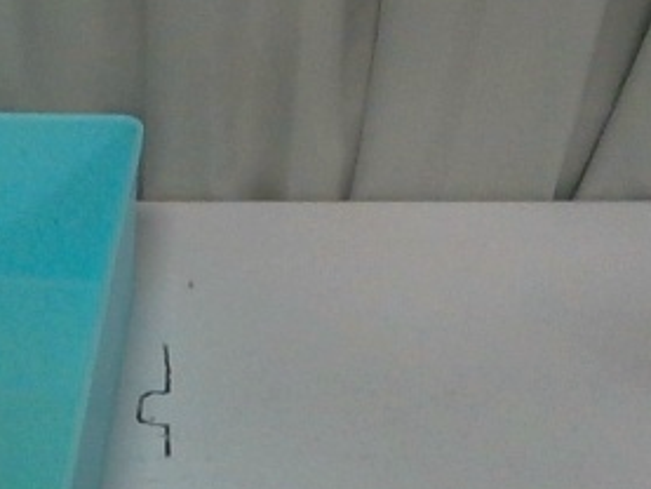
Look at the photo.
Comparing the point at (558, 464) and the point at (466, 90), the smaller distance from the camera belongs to the point at (558, 464).
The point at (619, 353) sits 511 mm from the camera.
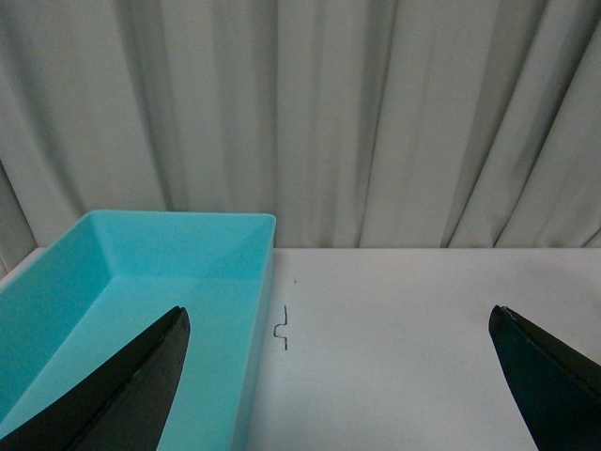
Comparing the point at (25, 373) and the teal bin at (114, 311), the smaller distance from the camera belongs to the point at (25, 373).
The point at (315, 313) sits 471 mm from the camera.
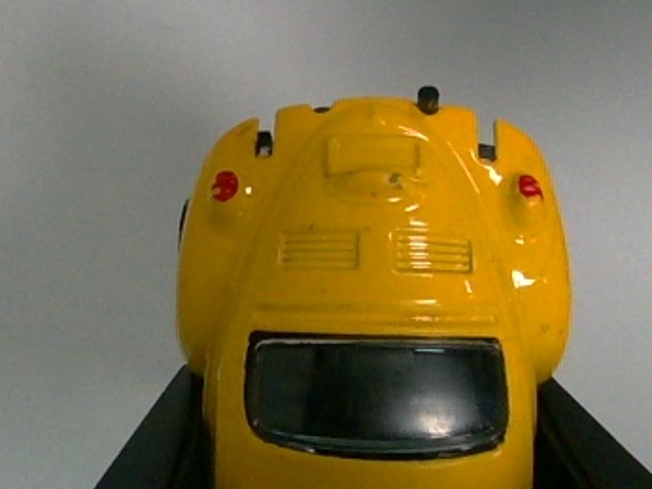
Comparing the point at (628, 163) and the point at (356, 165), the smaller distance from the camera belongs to the point at (356, 165).
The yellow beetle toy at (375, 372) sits 76 mm from the camera.
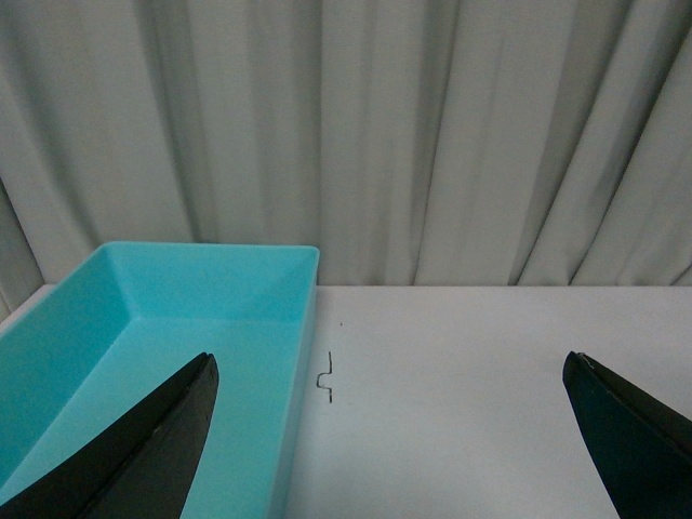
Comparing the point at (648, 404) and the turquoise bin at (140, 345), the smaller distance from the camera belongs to the point at (648, 404).
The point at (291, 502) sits 335 mm from the camera.
